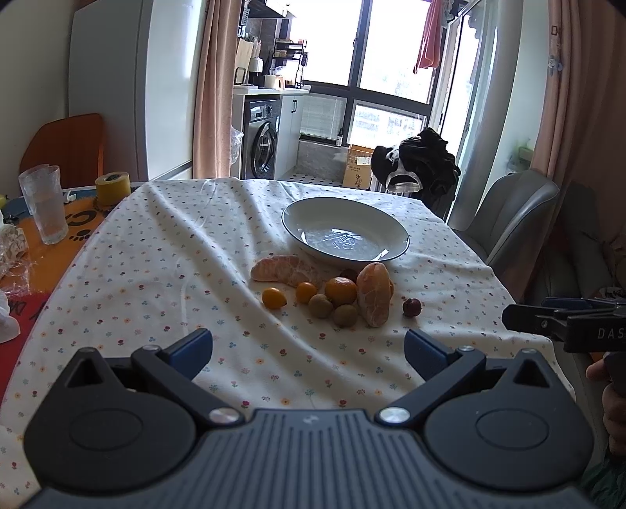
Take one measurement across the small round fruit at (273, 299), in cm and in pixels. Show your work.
True size ≈ 2.8 cm
Opposite edges: (267, 288), (279, 308)
Size in the image = √((279 - 267)² + (308 - 288)²) = 23 px
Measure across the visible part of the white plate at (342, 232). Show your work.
True size ≈ 20.2 cm
Opposite edges: (282, 222), (409, 243)
Size in the image = √((409 - 282)² + (243 - 222)²) = 129 px
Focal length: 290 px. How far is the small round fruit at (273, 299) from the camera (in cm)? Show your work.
Depth = focal length · true size / size in the image = 290 · 2.8 / 23 = 35.3 cm
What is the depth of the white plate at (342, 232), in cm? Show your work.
Depth = focal length · true size / size in the image = 290 · 20.2 / 129 = 45.4 cm
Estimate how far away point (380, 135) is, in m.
2.765
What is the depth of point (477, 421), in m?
0.051
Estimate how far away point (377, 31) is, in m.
2.116
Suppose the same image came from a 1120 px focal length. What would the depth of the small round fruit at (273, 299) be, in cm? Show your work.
Depth = focal length · true size / size in the image = 1120 · 2.8 / 23 = 136.3 cm
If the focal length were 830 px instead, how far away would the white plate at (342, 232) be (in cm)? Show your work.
Depth = focal length · true size / size in the image = 830 · 20.2 / 129 = 130.0 cm
